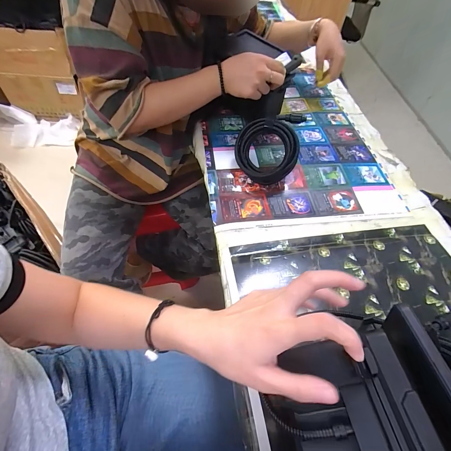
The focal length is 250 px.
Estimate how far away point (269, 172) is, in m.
0.462
